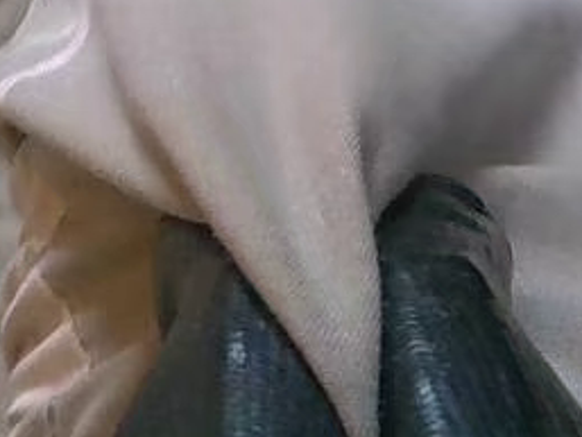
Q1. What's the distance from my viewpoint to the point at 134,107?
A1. 3.2 inches

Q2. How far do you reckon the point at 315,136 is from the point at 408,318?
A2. 0.7 inches

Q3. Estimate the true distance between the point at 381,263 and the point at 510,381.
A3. 0.5 inches

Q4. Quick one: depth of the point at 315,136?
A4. 3.0 inches

